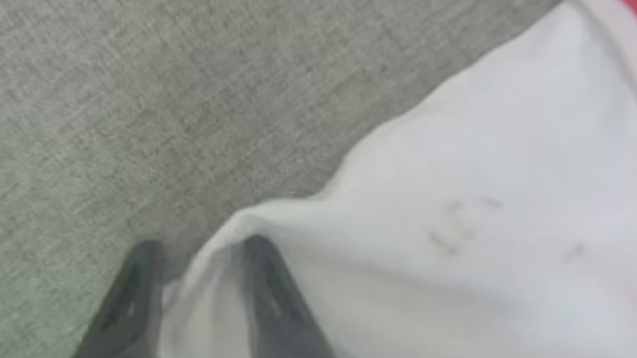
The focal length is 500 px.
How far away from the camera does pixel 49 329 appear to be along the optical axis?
0.098 m

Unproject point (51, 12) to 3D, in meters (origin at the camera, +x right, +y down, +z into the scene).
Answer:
(-0.057, -0.036, 0.103)

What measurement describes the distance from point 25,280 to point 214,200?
0.045 metres

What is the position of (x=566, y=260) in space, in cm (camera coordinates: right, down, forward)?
(4.6, 1.6, 10.2)

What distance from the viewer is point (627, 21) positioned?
0.106 m

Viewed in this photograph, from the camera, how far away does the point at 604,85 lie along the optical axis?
0.349ft

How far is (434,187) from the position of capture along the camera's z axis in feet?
0.330

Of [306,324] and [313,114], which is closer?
[306,324]

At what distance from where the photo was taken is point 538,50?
107mm

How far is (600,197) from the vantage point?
0.105 metres

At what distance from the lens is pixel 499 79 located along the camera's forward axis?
106 millimetres

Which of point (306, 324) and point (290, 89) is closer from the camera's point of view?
point (306, 324)

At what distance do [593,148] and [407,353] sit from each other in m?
0.053

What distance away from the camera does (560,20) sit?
108mm

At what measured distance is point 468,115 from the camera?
0.104 metres

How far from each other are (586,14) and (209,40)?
74 mm

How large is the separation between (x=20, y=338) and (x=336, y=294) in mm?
68

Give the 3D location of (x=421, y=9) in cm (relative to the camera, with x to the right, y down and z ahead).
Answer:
(2.0, -3.4, 10.7)

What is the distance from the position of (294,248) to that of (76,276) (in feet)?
0.154
